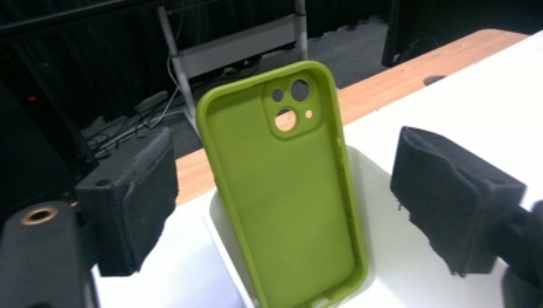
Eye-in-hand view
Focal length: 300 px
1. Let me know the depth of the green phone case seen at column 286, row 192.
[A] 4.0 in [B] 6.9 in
[B]
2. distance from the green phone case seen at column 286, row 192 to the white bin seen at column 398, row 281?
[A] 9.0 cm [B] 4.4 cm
[A]
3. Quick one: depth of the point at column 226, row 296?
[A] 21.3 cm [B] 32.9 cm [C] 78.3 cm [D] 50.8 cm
[A]
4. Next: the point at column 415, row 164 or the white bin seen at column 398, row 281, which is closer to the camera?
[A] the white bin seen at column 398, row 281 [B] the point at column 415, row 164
[B]
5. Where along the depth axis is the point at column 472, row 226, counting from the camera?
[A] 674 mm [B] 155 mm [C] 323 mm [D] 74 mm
[D]
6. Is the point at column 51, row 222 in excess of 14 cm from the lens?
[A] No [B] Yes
[A]
